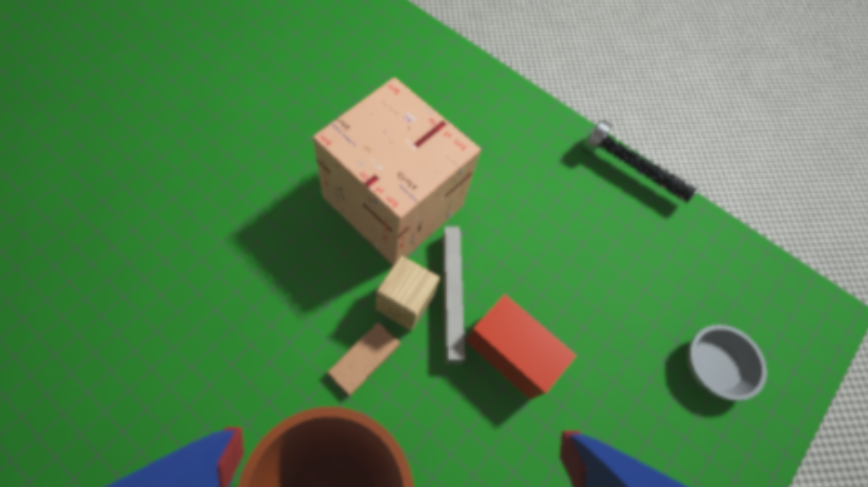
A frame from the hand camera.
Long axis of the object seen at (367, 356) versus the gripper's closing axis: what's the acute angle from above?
47°
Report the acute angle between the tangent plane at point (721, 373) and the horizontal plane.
0°
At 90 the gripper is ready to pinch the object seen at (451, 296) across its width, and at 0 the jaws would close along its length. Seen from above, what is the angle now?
90°
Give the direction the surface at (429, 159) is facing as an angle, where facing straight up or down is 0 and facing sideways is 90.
0°
